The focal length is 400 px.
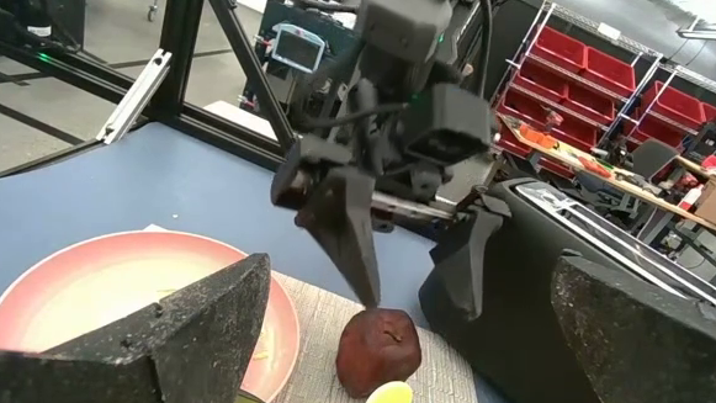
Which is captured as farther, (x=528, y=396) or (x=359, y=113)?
(x=528, y=396)

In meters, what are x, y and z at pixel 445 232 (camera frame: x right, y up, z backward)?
(0.071, -0.025, -0.323)

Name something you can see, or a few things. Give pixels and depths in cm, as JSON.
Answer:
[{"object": "dark-red fruit", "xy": [380, 349], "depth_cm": 29.2}]

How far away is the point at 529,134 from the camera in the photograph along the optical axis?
2666 millimetres

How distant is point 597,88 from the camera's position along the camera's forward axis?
132.75 inches

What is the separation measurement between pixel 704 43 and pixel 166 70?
14.894 ft

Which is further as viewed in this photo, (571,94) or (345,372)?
(571,94)

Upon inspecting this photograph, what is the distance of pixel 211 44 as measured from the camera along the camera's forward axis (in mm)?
3335

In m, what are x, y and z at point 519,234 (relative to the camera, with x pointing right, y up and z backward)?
(0.134, -0.028, -0.328)

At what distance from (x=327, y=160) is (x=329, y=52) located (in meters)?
2.446

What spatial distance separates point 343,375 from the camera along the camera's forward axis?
0.309 metres

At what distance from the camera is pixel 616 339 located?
7.9 centimetres

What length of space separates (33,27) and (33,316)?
1.729 feet

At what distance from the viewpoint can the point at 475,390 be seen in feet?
1.217

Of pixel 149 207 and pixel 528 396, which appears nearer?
pixel 528 396

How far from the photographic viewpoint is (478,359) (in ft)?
1.230

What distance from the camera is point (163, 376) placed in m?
0.063

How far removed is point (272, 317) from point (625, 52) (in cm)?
415.3
